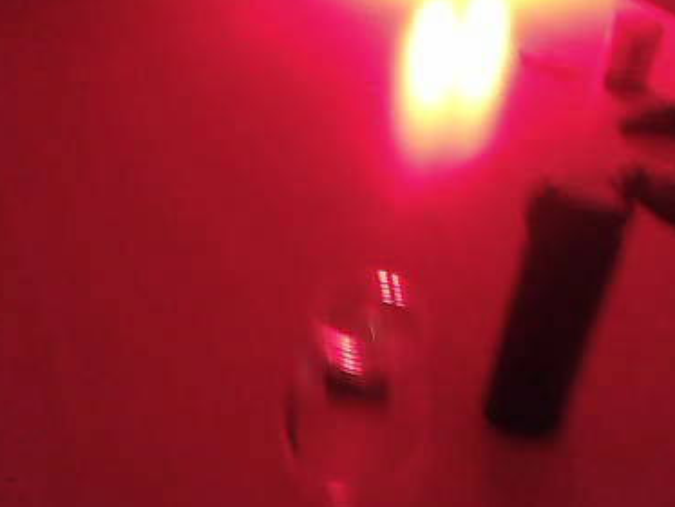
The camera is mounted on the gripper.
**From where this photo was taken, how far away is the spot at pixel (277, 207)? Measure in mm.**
The estimated depth of the spot at pixel (277, 207) from the camera is 881 millimetres.

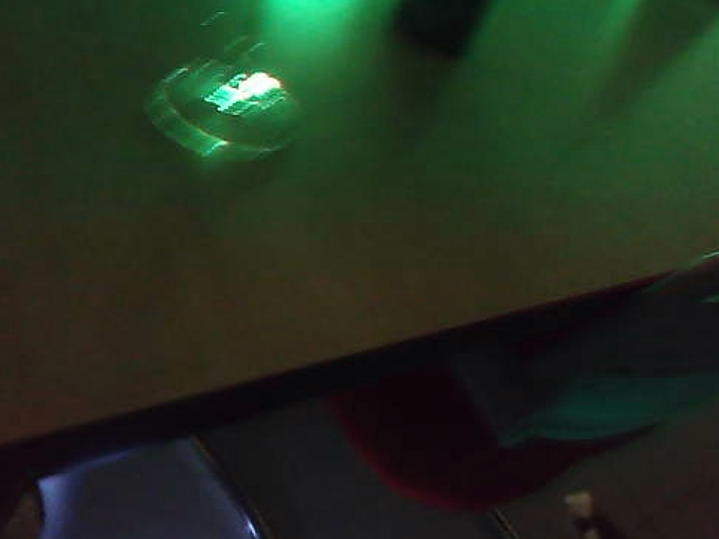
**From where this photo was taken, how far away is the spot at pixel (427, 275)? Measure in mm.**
The estimated depth of the spot at pixel (427, 275) from the camera is 324 millimetres.

